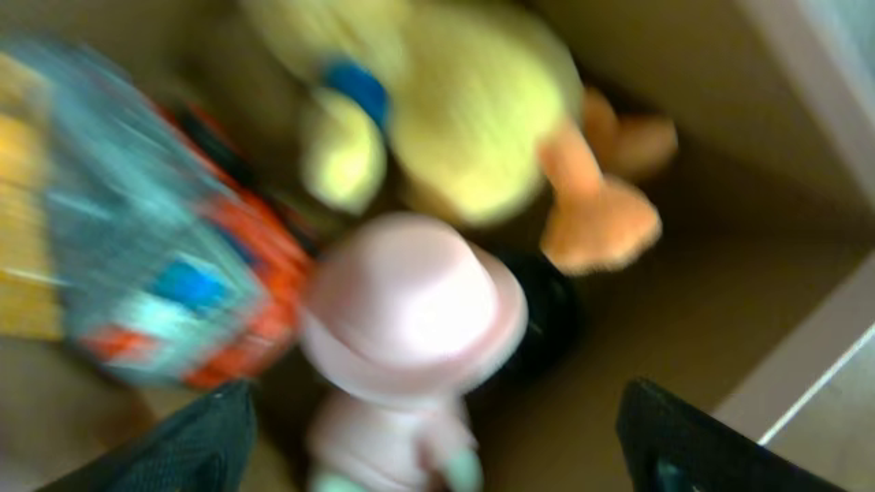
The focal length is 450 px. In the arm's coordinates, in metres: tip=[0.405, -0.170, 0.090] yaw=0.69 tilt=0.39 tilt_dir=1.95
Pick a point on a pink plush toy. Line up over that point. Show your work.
Pink plush toy: pixel (414, 308)
Going straight down, the gripper lands at: (422, 356)
Gap right in the picture ≈ -0.002 m
Gap up in the picture ≈ 0.015 m
Picture right, in the arm's axes = (cos(yaw), sin(yaw)) = (cos(0.69), sin(0.69)) = (0.771, 0.637)
Picture up, in the arm's axes = (-sin(yaw), cos(yaw)) = (-0.637, 0.771)
Move = gap right × picture right + gap up × picture up = -0.002 × (0.771, 0.637) + 0.015 × (-0.637, 0.771) = (-0.011, 0.010) m
New position = tip + move = (0.405, -0.170) + (-0.011, 0.010) = (0.394, -0.160) m
Distance to move = √((-0.011)² + 0.010²) = 0.015 m
Lined up already (within 0.02 m)? 0.015 < 0.02, so yes
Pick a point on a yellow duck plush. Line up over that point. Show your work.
Yellow duck plush: pixel (469, 63)
Going straight down, the gripper lands at: (422, 356)
Gap right in the picture ≈ 0.014 m
Gap up in the picture ≈ 0.084 m
Picture right, in the arm's axes = (cos(yaw), sin(yaw)) = (cos(0.69), sin(0.69)) = (0.771, 0.637)
Picture up, in the arm's axes = (-sin(yaw), cos(yaw)) = (-0.637, 0.771)
Move = gap right × picture right + gap up × picture up = 0.014 × (0.771, 0.637) + 0.084 × (-0.637, 0.771) = (-0.043, 0.074) m
New position = tip + move = (0.405, -0.170) + (-0.043, 0.074) = (0.362, -0.096) m
Distance to move = √((-0.043)² + 0.074²) = 0.086 m
Lined up already (within 0.02 m)? 0.086 ≥ 0.02, so no
